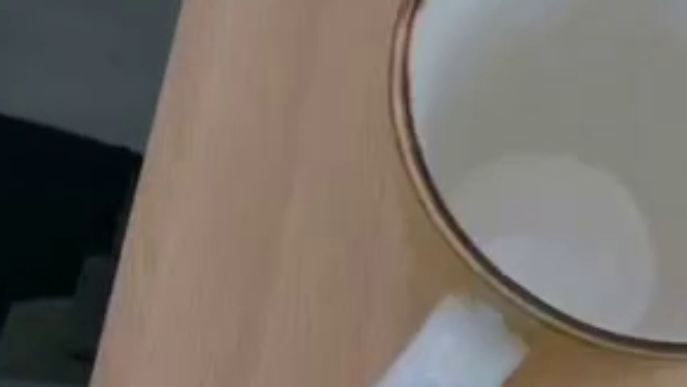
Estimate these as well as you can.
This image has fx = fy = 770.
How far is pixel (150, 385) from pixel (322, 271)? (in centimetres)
Around 5.7 cm.
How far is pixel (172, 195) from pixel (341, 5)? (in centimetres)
Around 8.2 cm.
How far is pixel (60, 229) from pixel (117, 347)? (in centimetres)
Around 41.8 cm.
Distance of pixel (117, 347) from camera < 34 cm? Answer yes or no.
Yes.
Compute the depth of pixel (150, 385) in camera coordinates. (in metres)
Around 0.220 m.
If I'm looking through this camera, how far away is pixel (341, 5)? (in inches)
Around 10.2 in.
